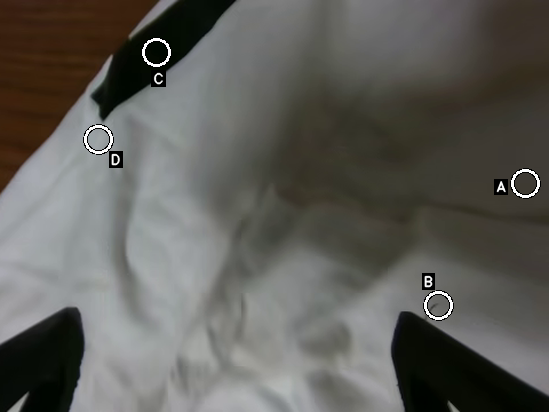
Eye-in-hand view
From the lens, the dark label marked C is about one hundred sixty millimetres away.
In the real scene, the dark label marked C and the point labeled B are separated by one hundred fifty-six millimetres, point to point.
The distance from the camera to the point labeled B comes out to one hundred forty-five millimetres.
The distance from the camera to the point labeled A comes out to one hundred forty millimetres.
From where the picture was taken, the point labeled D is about one hundred sixty-six millimetres away.
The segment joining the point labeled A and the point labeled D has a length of one hundred seventy-four millimetres.
